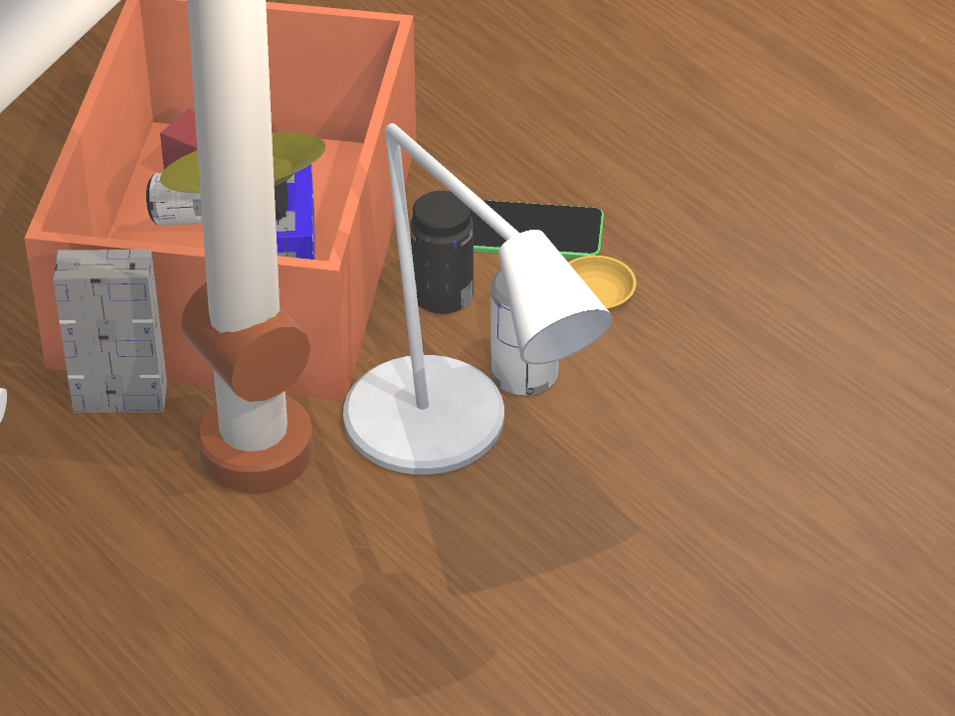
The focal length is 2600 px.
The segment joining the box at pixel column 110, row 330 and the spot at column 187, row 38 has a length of 0.44 m.
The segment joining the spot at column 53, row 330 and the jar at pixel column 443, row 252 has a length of 0.39 m.
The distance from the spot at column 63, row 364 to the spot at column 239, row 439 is 0.24 m.
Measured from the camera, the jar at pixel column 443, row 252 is 2.55 m away.
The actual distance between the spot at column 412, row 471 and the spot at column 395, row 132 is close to 0.34 m.
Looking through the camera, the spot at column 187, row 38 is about 2.74 m away.
